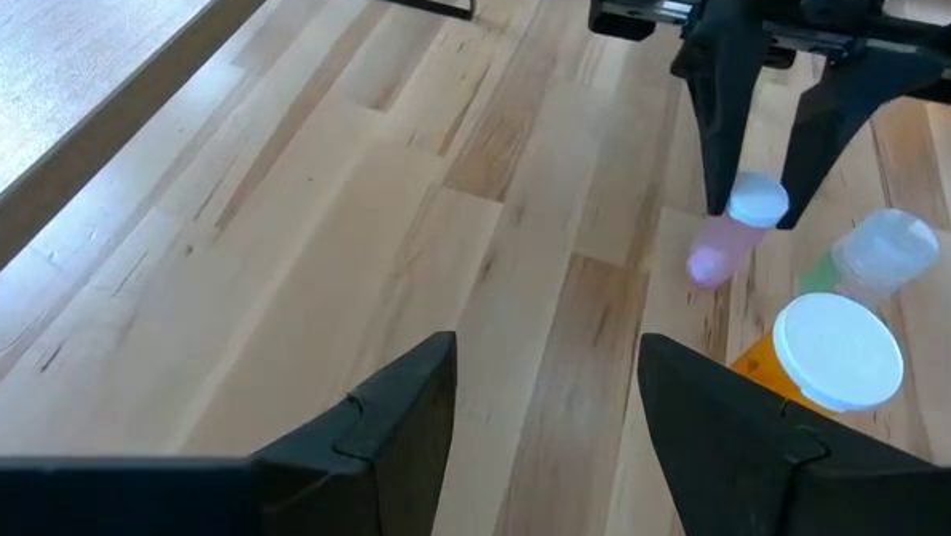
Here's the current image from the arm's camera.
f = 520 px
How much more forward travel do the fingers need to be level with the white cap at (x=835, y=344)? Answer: 7.3 cm ahead.
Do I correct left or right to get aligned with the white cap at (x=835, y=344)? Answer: right
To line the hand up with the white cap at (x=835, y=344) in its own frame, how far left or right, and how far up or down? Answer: It's 11.0 cm to the right and 3.6 cm down.
